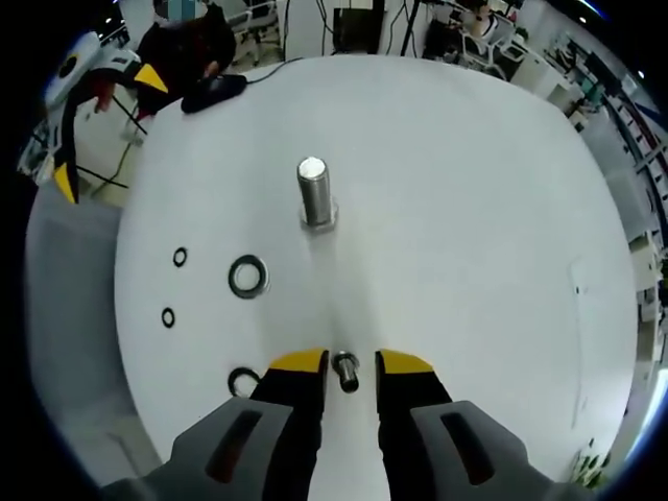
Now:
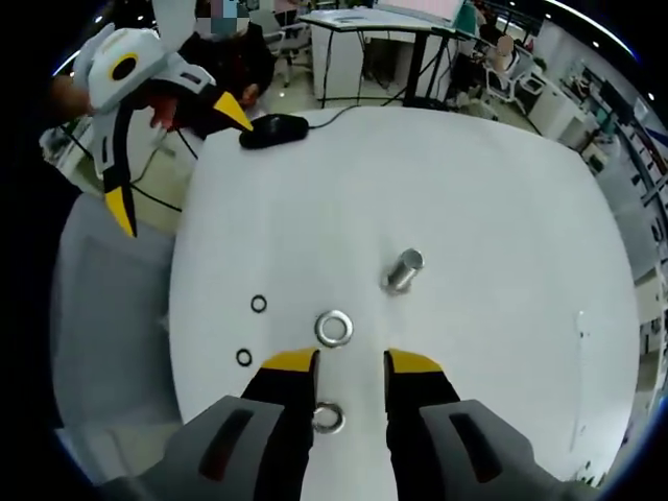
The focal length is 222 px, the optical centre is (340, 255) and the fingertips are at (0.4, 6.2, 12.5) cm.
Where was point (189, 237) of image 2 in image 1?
[135, 208]
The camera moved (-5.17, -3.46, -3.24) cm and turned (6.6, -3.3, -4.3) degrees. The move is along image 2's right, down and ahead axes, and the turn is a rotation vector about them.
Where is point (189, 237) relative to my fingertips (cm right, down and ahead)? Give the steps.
In image 1: (135, 208)
Lens distortion: too large to triangulate
Depth: about 23.6 cm
Right of the camera: about -19.4 cm
Down from the camera: about -2.3 cm
Offset = (right, down, depth) - fingertips = (-19.4, -2.3, 23.6) - (0.4, 6.2, 12.5) = (-19.8, -8.5, 11.1) cm
Would closing now pinch that exact spot? no
